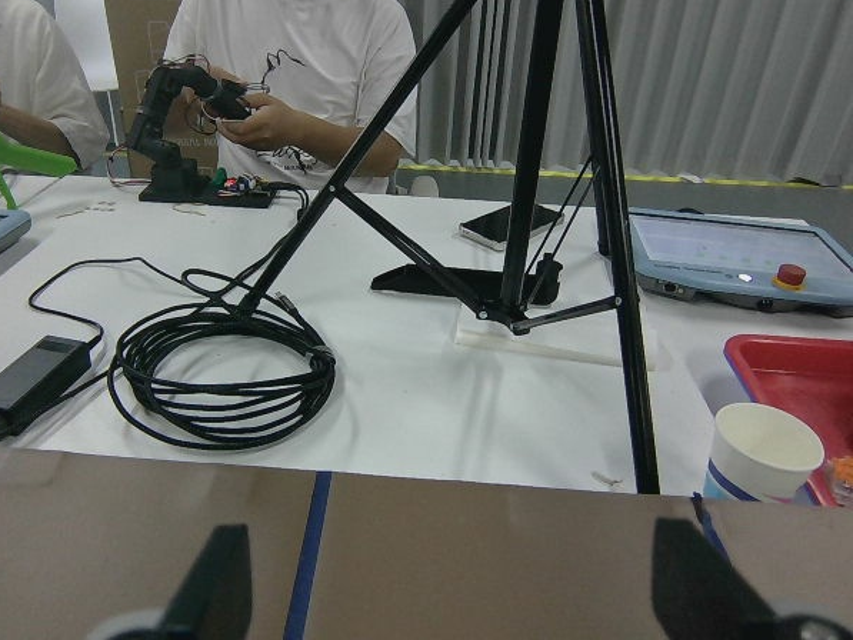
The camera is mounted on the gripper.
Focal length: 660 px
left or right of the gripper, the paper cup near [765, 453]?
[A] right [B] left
[A]

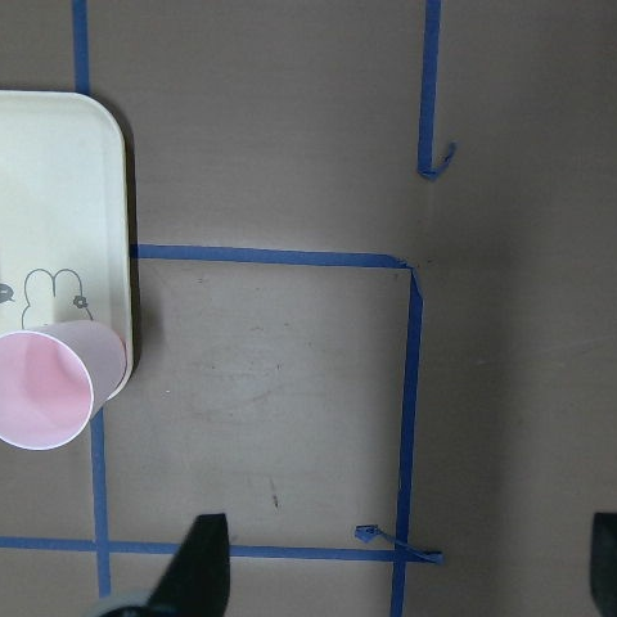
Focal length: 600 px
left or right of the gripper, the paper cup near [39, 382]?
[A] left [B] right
[A]

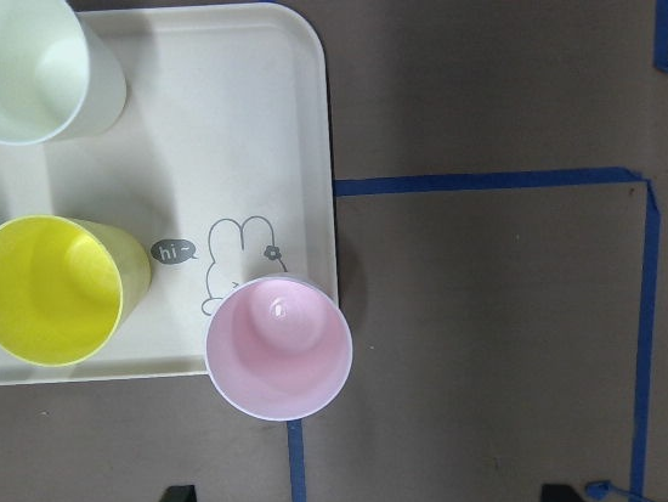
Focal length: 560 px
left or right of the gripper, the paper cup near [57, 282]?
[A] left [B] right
[A]

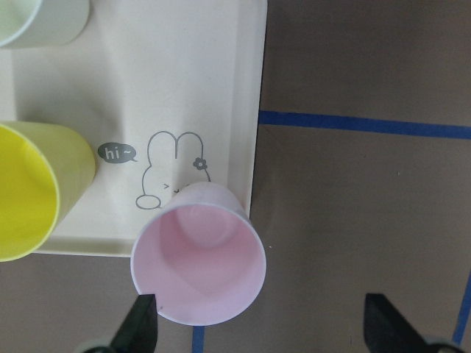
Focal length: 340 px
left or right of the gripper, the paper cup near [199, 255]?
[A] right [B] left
[B]

